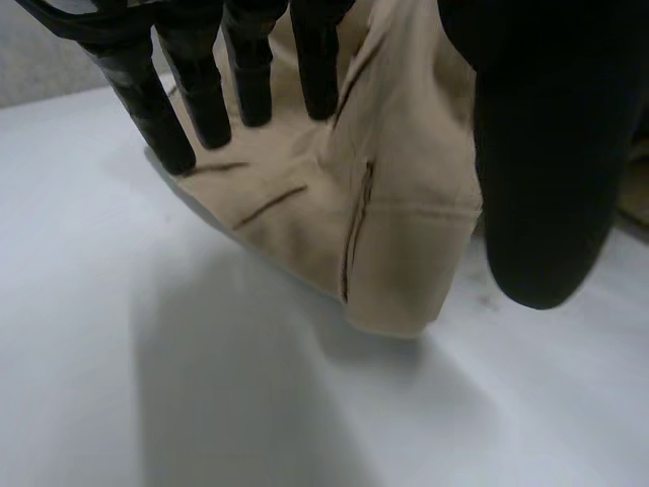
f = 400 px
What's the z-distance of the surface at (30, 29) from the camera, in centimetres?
The distance from the camera to the surface at (30, 29) is 57 cm.
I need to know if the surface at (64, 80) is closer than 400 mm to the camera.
nope
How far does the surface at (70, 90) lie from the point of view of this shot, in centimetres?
The surface at (70, 90) sits 63 cm from the camera.
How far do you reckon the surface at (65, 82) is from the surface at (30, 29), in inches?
The straight-line distance between the surface at (65, 82) and the surface at (30, 29) is 3 in.
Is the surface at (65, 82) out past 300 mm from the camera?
yep
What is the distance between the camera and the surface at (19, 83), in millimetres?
The surface at (19, 83) has a depth from the camera of 596 mm.
